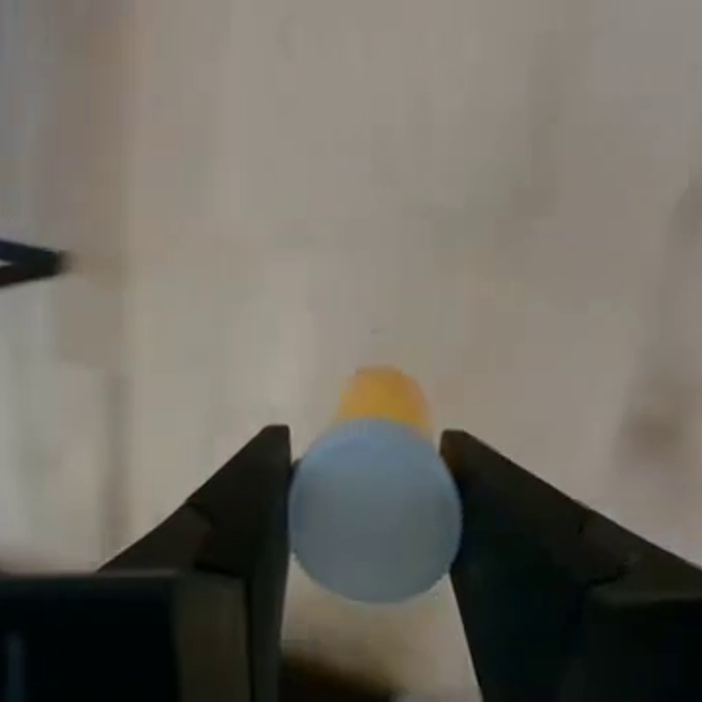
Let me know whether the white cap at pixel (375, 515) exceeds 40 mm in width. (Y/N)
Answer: N
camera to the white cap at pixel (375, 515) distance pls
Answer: 84 mm
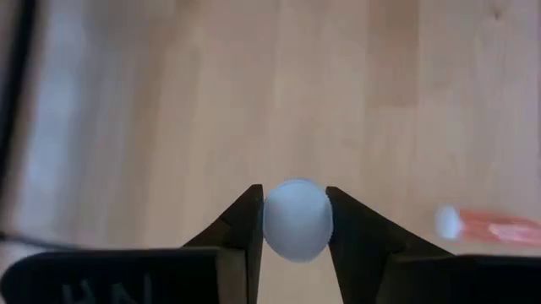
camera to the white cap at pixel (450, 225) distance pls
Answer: 268 mm
